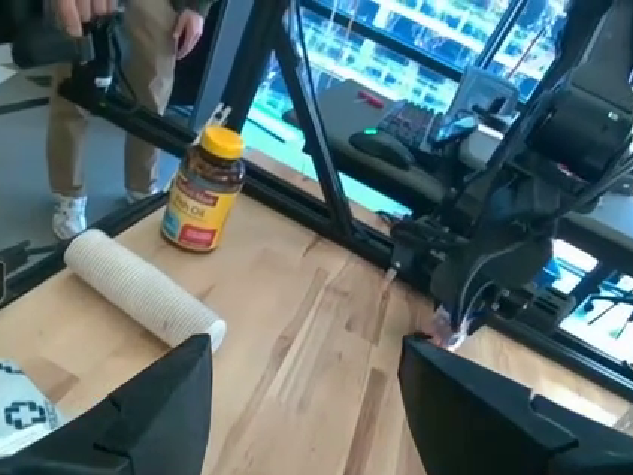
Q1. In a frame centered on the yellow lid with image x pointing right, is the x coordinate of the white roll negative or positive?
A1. negative

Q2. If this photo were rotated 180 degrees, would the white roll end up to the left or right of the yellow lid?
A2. right

